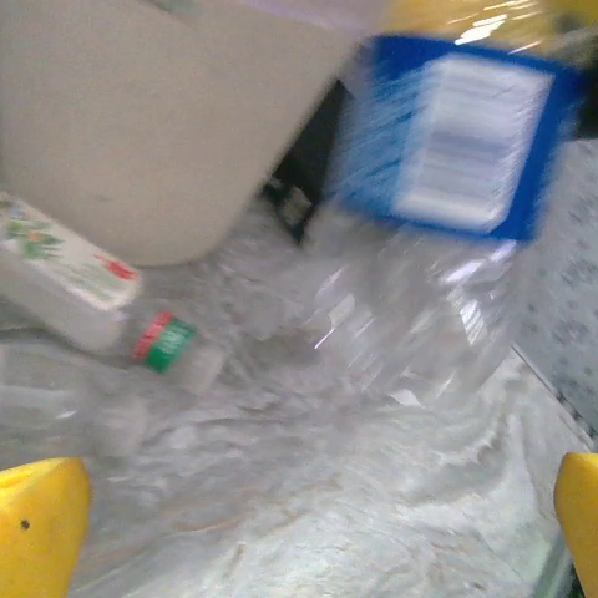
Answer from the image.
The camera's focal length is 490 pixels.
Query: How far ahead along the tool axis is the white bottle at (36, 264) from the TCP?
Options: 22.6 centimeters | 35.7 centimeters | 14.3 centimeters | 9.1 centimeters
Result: 22.6 centimeters
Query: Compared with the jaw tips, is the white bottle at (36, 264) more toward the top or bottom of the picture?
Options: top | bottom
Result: top
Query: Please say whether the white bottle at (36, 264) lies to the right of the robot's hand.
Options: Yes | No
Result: No
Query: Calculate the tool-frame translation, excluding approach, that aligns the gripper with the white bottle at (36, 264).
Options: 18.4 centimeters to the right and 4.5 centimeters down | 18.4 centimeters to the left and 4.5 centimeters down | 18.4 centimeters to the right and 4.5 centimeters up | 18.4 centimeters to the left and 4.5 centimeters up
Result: 18.4 centimeters to the left and 4.5 centimeters down
